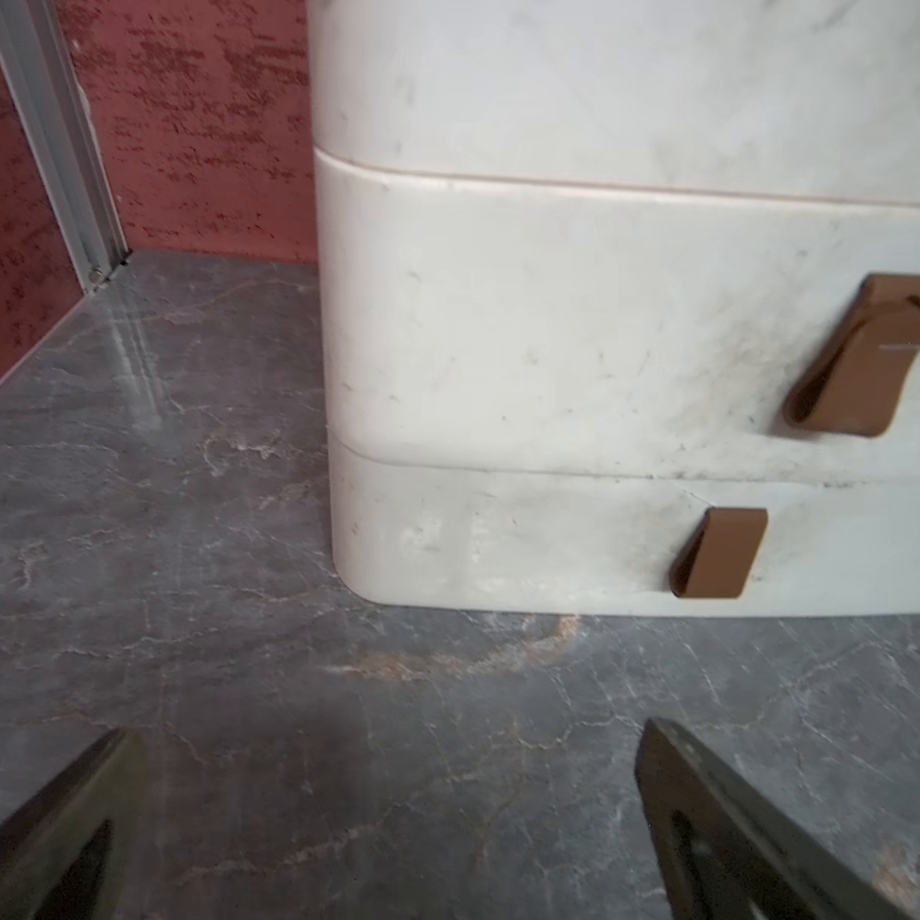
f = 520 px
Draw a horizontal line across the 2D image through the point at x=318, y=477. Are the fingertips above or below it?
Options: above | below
below
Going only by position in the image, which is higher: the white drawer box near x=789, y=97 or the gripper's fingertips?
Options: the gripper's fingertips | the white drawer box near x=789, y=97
the white drawer box near x=789, y=97
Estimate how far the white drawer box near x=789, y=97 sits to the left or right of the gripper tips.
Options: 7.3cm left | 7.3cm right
7.3cm right
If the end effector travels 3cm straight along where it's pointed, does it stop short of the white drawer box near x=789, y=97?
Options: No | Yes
Yes
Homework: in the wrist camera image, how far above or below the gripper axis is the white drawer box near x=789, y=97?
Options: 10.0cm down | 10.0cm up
10.0cm up
